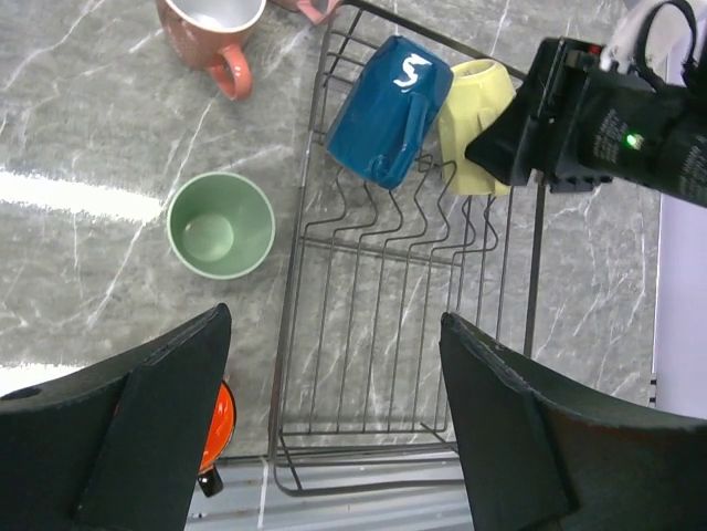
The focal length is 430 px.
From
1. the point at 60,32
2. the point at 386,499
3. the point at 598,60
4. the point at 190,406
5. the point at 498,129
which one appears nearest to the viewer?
the point at 190,406

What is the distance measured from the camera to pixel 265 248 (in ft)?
1.089

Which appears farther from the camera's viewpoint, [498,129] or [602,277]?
[602,277]

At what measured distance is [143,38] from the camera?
39.0 cm

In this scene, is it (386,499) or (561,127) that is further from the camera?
(386,499)

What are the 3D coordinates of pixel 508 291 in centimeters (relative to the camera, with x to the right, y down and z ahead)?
(20.6, 3.0, 56.9)

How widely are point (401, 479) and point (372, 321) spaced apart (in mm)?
187

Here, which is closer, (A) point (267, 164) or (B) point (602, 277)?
(A) point (267, 164)

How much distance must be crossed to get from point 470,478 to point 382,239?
0.388 meters

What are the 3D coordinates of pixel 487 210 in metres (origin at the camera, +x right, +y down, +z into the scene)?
(0.174, -0.074, 0.554)

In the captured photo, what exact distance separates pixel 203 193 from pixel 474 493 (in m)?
0.306

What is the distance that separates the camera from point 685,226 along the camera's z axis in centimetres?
73.2

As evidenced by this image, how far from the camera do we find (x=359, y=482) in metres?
0.472

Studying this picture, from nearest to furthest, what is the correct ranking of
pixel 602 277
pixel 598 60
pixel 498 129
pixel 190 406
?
pixel 190 406, pixel 598 60, pixel 498 129, pixel 602 277

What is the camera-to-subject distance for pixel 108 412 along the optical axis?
0.077 meters

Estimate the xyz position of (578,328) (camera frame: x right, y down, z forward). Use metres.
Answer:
(0.329, 0.087, 0.625)

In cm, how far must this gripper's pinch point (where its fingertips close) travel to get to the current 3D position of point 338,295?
31.8

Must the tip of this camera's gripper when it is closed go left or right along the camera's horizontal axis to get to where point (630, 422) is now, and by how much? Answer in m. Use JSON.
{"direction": "right", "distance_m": 0.044}

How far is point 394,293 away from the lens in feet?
1.627

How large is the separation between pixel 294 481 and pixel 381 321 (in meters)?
0.190

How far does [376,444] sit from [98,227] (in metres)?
0.357

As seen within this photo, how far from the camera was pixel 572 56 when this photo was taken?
10.74 inches

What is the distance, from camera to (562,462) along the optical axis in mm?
63

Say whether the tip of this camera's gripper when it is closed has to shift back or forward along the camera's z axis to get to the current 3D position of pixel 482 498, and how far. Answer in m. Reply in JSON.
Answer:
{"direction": "back", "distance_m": 0.048}

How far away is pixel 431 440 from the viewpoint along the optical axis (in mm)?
515

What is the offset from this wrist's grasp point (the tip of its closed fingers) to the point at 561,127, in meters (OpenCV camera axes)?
(0.148, -0.113, 0.142)

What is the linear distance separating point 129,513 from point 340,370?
1.271 feet
